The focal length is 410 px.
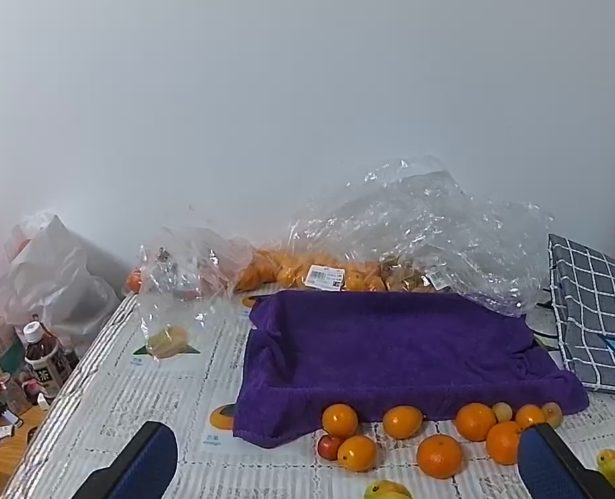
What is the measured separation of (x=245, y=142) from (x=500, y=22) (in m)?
0.469

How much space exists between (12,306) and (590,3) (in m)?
1.122

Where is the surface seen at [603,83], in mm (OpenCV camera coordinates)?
(525, -333, 563)

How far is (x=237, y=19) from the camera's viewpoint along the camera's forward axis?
1.859 ft

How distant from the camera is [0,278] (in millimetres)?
517

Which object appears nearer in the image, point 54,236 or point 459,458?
point 459,458

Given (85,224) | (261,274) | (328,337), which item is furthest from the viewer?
(85,224)

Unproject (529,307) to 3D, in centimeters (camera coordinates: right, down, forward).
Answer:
(30.1, 7.2, 49.2)

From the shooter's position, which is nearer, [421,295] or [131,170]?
[421,295]

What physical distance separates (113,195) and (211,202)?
192 mm

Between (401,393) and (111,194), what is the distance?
0.608m

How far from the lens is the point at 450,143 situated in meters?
0.640

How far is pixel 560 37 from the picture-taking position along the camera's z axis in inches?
21.29

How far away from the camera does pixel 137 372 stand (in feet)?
1.450

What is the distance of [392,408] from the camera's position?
35.7cm

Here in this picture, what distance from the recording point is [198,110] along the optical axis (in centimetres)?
63.0

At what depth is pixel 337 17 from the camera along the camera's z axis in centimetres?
56.3
